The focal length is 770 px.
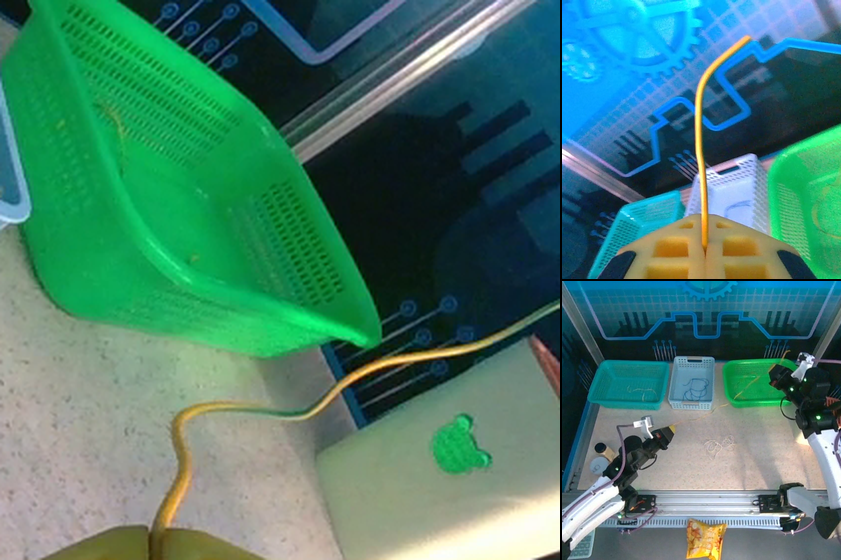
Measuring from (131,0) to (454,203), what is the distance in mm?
409

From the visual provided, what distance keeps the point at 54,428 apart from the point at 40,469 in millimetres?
31

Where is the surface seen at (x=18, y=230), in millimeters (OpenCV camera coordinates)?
(-166, -32, 473)

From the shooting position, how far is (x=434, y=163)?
907 mm

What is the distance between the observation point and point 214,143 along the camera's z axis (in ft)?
2.443

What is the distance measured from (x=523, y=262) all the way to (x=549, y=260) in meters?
0.024

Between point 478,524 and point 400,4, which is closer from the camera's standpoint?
point 478,524

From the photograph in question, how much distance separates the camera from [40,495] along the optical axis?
36.5cm

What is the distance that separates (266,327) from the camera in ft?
1.852

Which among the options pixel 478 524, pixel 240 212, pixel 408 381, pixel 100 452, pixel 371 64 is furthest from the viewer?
pixel 371 64

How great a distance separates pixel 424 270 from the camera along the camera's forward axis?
0.886 m

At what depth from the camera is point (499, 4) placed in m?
0.886

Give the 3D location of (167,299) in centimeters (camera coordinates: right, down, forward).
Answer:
(-6.9, 1.2, 46.3)

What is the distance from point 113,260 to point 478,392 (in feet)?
1.052

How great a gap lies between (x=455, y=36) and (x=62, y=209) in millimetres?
606

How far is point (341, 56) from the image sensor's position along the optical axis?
90.4 centimetres

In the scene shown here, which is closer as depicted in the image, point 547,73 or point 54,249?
point 54,249

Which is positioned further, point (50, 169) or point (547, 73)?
point (547, 73)

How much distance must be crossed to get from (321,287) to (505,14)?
399 mm

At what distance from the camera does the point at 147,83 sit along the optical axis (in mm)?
636

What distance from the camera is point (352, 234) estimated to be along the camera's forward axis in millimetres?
935

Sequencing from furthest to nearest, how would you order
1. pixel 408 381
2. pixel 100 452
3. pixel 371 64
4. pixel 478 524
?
pixel 371 64 → pixel 408 381 → pixel 478 524 → pixel 100 452

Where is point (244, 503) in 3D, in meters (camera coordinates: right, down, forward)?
(-0.025, 0.154, 0.532)
